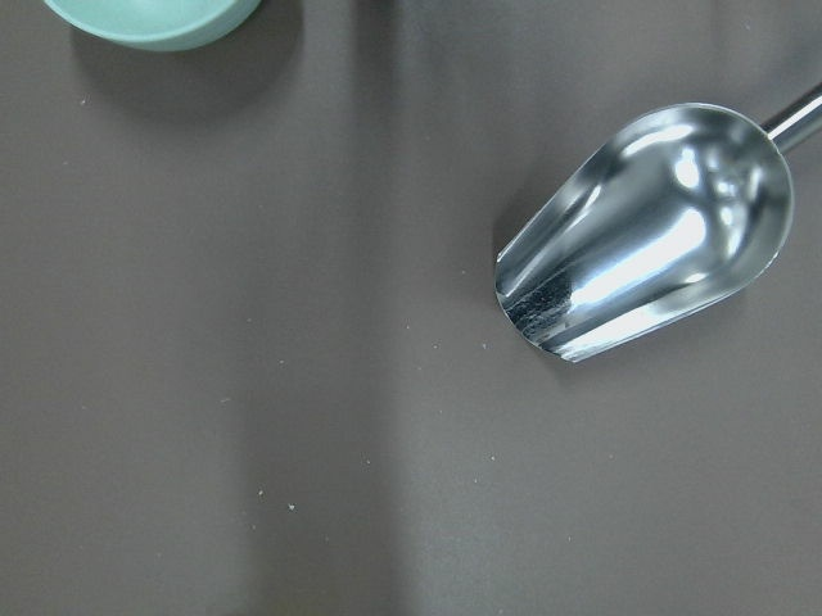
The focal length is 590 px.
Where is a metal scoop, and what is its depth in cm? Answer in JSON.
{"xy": [644, 231], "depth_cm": 30.3}
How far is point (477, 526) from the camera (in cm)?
33.1
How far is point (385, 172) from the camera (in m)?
0.328
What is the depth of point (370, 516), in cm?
33.3
